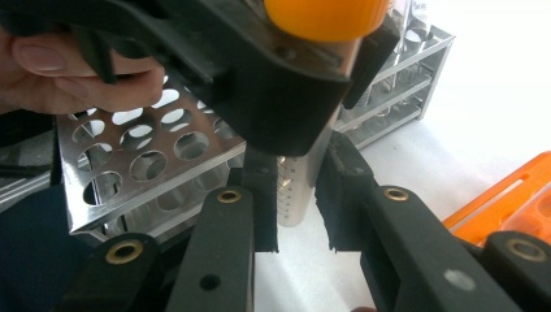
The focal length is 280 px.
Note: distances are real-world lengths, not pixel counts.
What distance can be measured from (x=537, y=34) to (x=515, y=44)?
0.099ft

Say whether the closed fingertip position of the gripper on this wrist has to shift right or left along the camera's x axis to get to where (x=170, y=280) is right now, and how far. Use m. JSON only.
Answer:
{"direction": "left", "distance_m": 0.033}

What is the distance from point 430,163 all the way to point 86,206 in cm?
21.9

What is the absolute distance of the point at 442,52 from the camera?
189 millimetres

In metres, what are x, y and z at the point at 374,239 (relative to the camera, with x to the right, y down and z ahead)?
(0.028, 0.023, 0.077)

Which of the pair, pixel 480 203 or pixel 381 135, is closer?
pixel 480 203

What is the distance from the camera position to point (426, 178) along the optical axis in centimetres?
20.1

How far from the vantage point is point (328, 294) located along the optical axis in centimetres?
16.2

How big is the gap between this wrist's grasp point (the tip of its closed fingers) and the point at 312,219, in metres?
0.088

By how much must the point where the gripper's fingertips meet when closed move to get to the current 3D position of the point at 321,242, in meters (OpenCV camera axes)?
(0.021, 0.047, 0.069)

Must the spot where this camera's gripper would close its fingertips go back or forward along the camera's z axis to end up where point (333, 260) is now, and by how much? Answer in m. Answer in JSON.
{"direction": "forward", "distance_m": 0.061}

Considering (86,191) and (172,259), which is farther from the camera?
(86,191)

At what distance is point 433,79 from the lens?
0.671 feet

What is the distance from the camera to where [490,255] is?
0.061 meters

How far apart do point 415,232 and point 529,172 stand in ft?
0.418

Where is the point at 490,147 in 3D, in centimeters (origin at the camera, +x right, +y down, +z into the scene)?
(16.3, -0.7, 21.1)

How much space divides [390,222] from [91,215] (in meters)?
0.128

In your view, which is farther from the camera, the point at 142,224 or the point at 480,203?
the point at 142,224

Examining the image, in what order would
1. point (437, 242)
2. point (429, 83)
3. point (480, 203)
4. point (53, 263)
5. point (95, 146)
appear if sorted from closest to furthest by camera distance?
point (437, 242)
point (480, 203)
point (95, 146)
point (429, 83)
point (53, 263)

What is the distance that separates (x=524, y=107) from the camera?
0.231 metres

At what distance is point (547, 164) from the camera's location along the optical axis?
0.470ft

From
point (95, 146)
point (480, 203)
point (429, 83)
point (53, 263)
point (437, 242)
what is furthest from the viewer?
point (53, 263)

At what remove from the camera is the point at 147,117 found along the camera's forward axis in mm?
165

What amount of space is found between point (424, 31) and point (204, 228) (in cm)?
19.1

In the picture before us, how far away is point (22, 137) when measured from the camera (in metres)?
1.170

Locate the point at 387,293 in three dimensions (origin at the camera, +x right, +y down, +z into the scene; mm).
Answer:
(28, 34, 69)

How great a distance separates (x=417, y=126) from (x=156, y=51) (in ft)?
0.727
